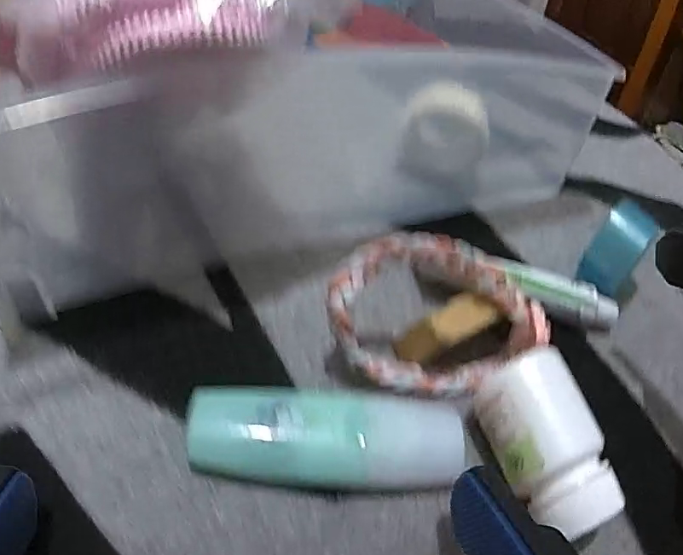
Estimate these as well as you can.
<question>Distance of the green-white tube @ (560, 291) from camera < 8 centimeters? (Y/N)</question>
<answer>N</answer>
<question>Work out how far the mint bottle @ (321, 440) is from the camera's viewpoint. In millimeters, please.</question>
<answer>~123 millimeters</answer>
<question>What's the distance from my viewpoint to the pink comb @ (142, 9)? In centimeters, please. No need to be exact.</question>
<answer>~11 centimeters</answer>
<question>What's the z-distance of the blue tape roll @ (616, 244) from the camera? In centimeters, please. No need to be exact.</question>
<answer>~18 centimeters</answer>
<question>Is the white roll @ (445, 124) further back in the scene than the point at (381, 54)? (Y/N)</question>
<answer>Y</answer>
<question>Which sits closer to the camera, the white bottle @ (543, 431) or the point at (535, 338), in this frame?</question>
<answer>the white bottle @ (543, 431)</answer>
